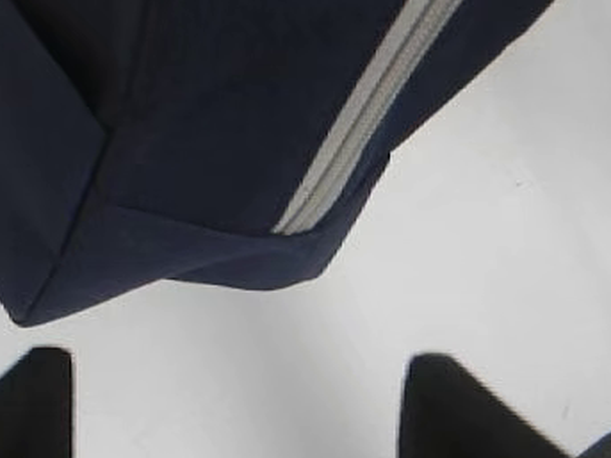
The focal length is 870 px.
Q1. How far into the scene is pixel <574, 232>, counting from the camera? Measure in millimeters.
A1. 512

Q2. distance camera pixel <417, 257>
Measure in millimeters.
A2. 462

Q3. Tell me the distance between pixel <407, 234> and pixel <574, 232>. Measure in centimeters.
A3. 11

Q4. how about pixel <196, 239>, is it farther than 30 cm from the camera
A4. no

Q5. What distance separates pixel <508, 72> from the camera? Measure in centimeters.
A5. 51

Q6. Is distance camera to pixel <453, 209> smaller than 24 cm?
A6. no

